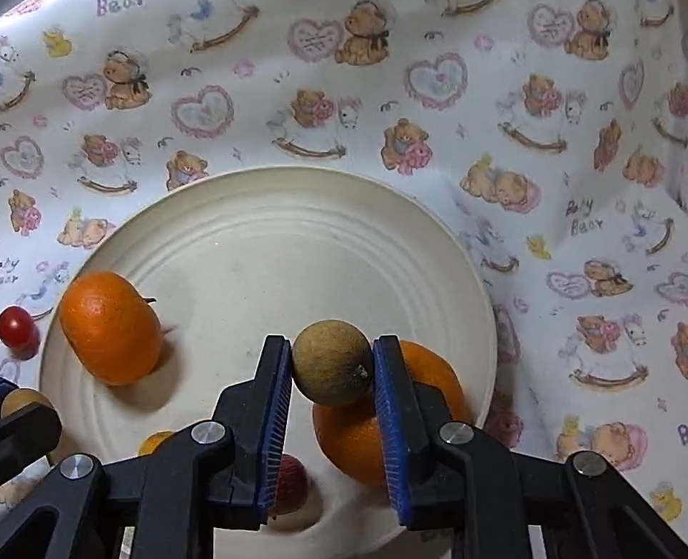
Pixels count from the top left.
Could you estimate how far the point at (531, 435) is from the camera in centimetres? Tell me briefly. About 15.4 centimeters from the camera.
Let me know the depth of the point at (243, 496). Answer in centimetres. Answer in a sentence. I'd estimate 7.1 centimeters.
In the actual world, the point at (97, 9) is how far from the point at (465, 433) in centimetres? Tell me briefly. Close to 23.5 centimeters.
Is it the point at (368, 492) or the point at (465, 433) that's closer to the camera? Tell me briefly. Closer: the point at (465, 433)
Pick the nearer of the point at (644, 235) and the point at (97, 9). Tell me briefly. Going with the point at (97, 9).
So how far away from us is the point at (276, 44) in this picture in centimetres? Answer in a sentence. It's roughly 19.8 centimeters from the lens.
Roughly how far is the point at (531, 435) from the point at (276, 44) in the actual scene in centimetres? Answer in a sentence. They're about 21.4 centimeters apart.
